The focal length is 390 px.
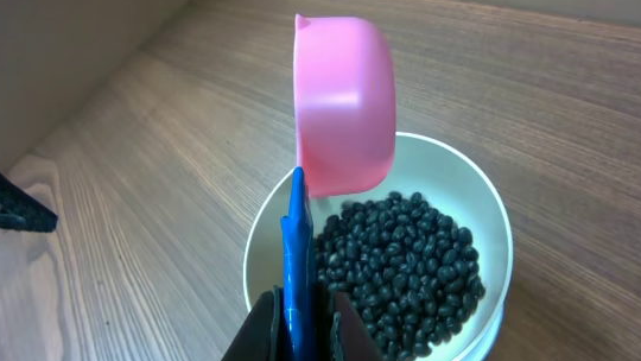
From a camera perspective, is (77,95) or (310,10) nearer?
(310,10)

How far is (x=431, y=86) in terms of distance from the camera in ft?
1.359

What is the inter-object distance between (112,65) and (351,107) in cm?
82.1

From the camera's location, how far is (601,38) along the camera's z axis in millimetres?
360

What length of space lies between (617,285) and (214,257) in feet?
1.137

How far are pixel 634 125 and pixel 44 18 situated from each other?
2.883 ft

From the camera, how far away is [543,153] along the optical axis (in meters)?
0.327

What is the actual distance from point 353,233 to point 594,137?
212 millimetres

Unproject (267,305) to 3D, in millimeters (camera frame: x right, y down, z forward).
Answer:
(-11, 27, 82)

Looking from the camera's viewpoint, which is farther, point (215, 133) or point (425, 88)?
point (215, 133)

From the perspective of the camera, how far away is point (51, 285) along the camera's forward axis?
50.3 cm

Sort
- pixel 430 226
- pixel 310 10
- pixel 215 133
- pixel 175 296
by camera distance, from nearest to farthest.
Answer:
pixel 430 226, pixel 175 296, pixel 215 133, pixel 310 10

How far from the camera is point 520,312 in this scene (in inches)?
10.82

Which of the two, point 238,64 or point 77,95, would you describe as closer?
point 238,64

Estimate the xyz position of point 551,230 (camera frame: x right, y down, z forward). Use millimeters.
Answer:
(173, 38, 294)

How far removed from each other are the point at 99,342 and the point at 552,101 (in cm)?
52.1

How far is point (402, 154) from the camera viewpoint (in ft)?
0.917

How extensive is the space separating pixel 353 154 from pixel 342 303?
0.055 m

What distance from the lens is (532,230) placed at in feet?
0.982

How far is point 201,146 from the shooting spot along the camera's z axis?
0.524 meters

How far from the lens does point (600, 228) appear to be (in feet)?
0.926

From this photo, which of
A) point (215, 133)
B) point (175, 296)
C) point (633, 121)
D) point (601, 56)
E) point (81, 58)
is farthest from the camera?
point (81, 58)

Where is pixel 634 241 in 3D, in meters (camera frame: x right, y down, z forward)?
(0.215, 0.042, 0.270)
